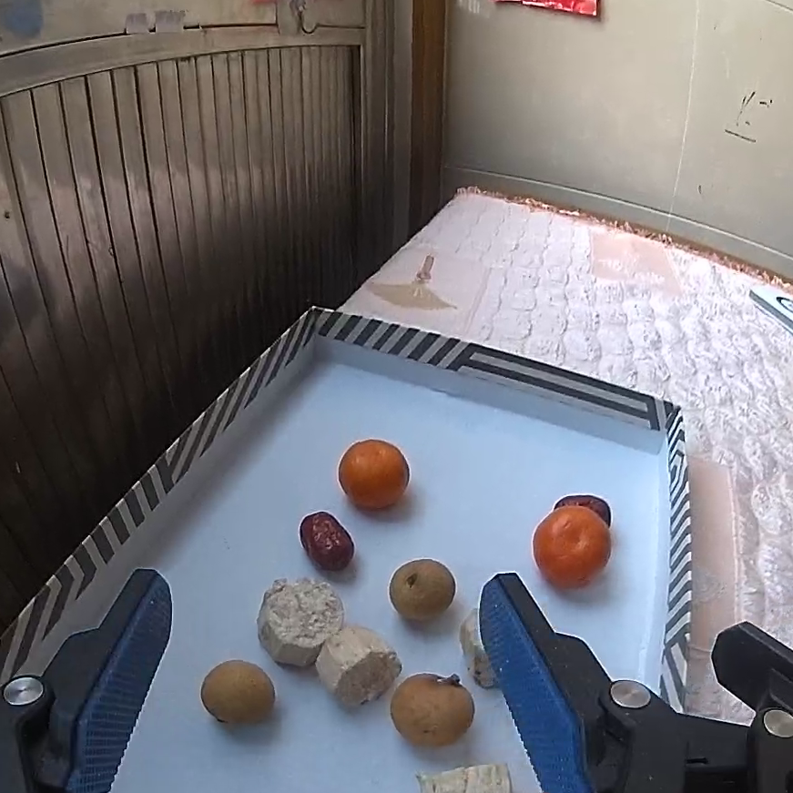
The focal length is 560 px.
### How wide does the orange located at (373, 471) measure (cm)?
3.1

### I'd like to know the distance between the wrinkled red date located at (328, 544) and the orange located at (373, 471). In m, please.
0.040

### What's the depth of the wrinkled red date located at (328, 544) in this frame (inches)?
8.9

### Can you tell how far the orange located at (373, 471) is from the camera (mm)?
245

